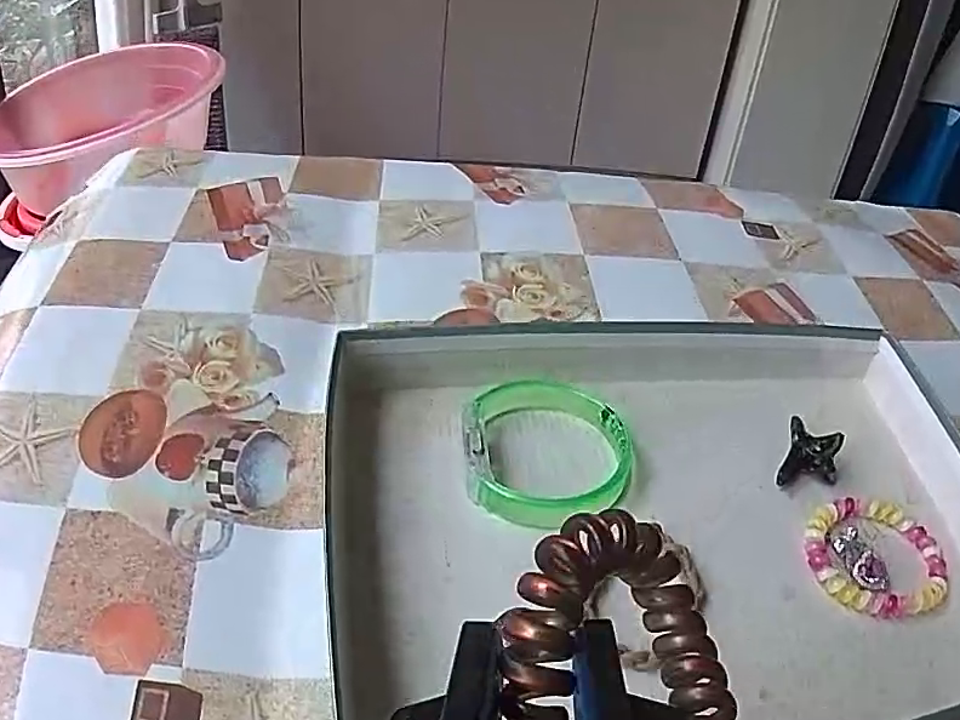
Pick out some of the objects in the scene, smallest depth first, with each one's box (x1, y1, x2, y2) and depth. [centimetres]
- colorful beaded bracelet: [804, 497, 949, 618], 30.1 cm
- black star-shaped object: [776, 416, 845, 488], 32.9 cm
- green bracelet: [464, 379, 634, 530], 33.2 cm

